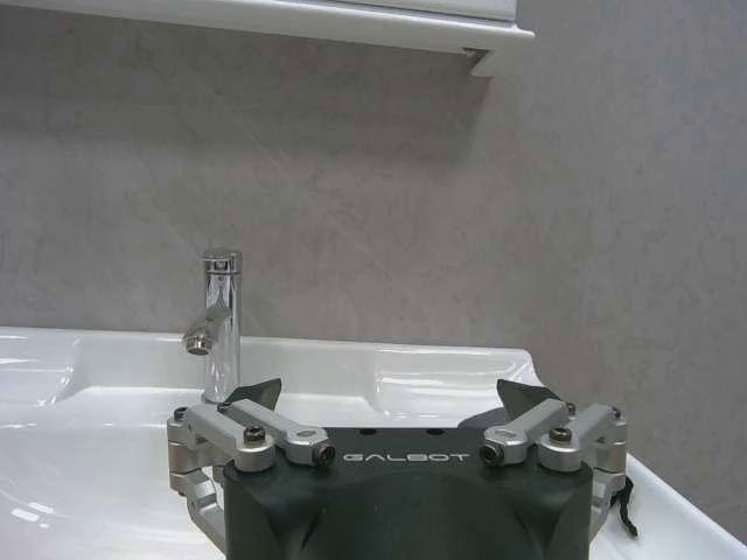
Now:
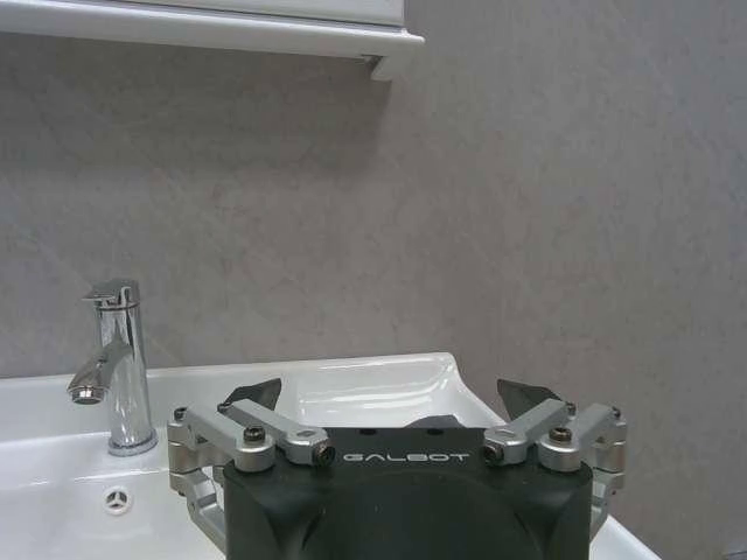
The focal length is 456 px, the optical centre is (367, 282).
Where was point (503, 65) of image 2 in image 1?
[605, 65]
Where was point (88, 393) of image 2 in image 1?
[199, 344]
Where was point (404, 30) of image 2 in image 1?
[514, 25]
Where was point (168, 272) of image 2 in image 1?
[265, 247]
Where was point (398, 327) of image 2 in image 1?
[476, 319]
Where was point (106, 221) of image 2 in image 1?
[215, 195]
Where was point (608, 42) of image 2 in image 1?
[722, 43]
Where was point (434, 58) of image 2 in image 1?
[535, 56]
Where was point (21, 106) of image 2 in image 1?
[153, 87]
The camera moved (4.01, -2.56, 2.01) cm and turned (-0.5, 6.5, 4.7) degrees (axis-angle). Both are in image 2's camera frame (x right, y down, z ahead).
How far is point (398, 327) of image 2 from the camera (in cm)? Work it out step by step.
Match in image 1: (476, 319)
Lens distortion: small
With the camera's turn undone = (476, 319) rotated by (0.5, -6.5, -4.7) degrees = (425, 308)
Shift in x = 425 − 398 = 27 px
Pixels from centre = 425 − 367 = 58 px
Depth = (focal length × move right − pixels from centre × move ahead) / shift = (456 × 4.01 − 58 × 2.01) / 27 = (1828.56 − 116.58) / 27 = 1711.98 / 27 = 63.4 cm
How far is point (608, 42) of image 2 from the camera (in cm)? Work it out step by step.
Match in image 1: (722, 43)
Lens distortion: small
With the camera's turn undone = (722, 43) rotated by (0.5, -6.5, -4.7) degrees = (628, 31)
Shift in x = 628 − 608 = 20 px
Pixels from centre = 628 − 367 = 261 px
Depth = (focal length × move right − pixels from centre × move ahead) / shift = (456 × 4.01 − 261 × 2.01) / 20 = (1828.56 − 524.61) / 20 = 1303.95 / 20 = 65.2 cm
